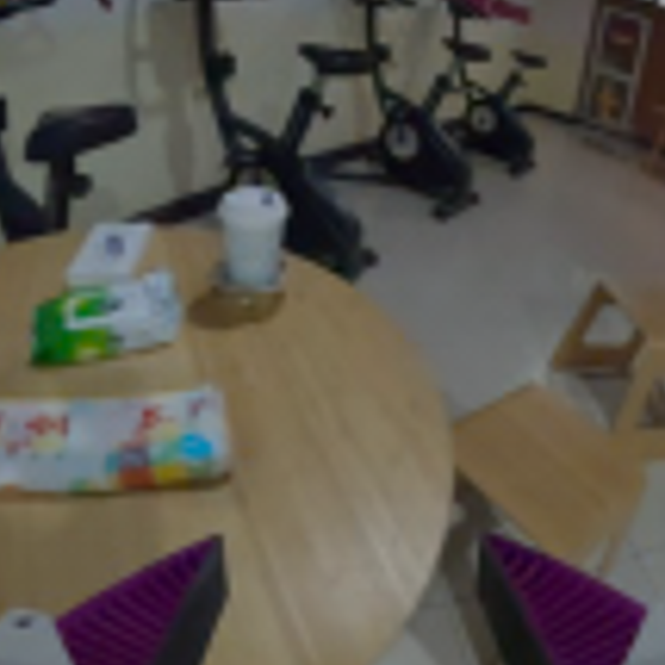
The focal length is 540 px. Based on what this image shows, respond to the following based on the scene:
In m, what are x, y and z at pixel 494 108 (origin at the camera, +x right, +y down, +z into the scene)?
(1.383, -1.948, 4.297)

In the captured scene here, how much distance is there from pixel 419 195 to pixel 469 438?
276.1 centimetres

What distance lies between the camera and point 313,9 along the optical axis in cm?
300.4

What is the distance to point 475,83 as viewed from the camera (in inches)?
169.91

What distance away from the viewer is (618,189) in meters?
4.40

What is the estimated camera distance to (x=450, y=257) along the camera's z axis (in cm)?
286.9

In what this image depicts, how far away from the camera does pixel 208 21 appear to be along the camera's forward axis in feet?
6.98

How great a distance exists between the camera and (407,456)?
56.0cm

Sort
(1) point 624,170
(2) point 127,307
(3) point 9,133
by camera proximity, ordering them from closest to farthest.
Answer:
(2) point 127,307 < (3) point 9,133 < (1) point 624,170

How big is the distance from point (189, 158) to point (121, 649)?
9.781ft

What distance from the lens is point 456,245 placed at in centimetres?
299.2

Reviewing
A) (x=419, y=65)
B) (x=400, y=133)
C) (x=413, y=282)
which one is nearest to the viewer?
(x=413, y=282)

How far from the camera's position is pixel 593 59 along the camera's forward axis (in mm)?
6446

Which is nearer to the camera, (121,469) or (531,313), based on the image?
(121,469)

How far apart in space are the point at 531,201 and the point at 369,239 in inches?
62.09

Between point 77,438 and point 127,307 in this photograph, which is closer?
point 77,438

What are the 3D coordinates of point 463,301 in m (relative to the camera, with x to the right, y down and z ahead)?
(0.608, -0.147, 2.491)

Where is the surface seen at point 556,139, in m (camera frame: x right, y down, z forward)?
(2.597, -2.272, 5.715)

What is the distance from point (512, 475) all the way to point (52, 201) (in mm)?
1343

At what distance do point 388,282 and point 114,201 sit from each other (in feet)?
4.68

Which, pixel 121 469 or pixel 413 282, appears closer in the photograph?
pixel 121 469

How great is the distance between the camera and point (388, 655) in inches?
43.22

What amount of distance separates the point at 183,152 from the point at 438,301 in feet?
5.09
